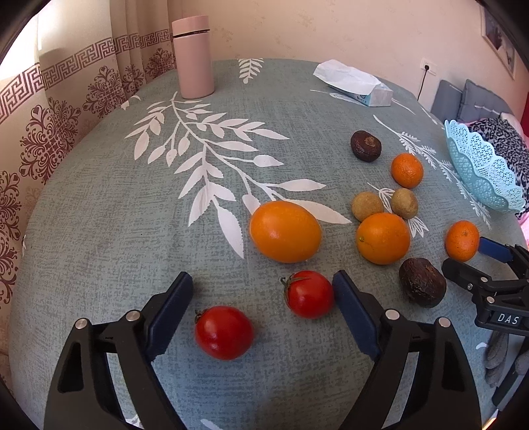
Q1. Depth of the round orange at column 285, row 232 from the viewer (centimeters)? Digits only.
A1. 11.0

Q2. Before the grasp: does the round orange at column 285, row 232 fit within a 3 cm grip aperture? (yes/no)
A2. No

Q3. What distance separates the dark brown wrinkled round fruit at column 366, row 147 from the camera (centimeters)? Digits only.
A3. 19.2

